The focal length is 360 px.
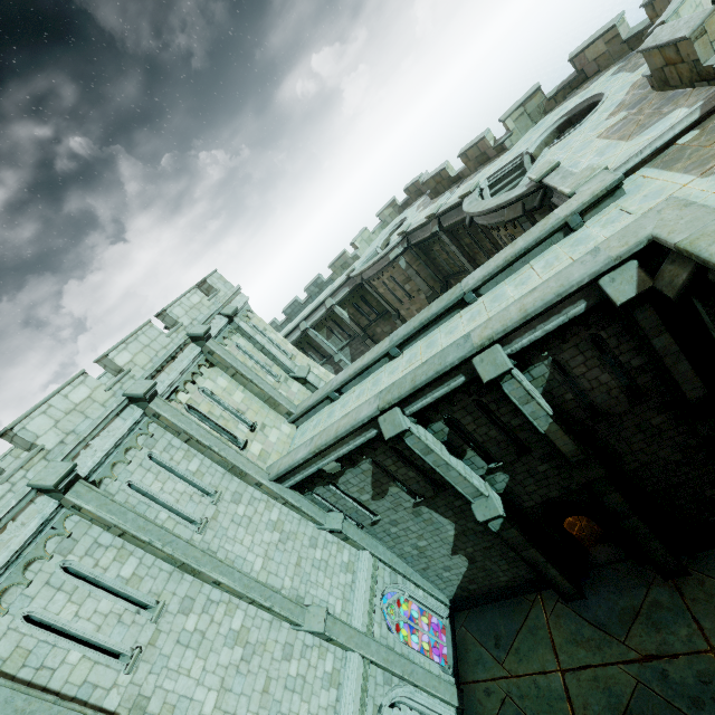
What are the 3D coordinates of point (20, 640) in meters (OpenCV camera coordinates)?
(-6.62, 5.57, 7.03)

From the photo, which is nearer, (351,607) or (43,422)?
(43,422)

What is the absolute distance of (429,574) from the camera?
14914 mm

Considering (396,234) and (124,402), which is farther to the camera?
(396,234)

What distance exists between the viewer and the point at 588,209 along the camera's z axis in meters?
9.66

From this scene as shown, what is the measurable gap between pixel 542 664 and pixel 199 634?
11282mm

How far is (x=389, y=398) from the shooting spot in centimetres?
1003

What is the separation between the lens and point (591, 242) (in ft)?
29.6

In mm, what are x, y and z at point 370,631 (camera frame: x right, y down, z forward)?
(431, 9194, 11984)

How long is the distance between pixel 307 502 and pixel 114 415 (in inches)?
277

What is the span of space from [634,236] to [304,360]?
14.7 m

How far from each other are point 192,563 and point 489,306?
10835 millimetres

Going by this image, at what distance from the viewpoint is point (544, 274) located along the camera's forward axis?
31.6ft

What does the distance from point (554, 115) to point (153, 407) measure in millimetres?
22203

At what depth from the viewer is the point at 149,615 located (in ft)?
28.4

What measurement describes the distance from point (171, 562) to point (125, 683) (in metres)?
2.37

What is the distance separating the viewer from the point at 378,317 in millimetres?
32250

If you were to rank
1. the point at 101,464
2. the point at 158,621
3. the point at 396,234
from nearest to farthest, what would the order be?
the point at 158,621 < the point at 101,464 < the point at 396,234

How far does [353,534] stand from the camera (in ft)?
44.8

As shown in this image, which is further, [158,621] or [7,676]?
[158,621]

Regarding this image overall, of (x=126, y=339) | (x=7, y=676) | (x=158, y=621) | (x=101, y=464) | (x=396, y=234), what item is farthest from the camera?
(x=396, y=234)

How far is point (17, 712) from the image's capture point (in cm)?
622

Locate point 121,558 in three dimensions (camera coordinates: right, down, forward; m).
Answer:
(-5.86, 4.97, 8.87)
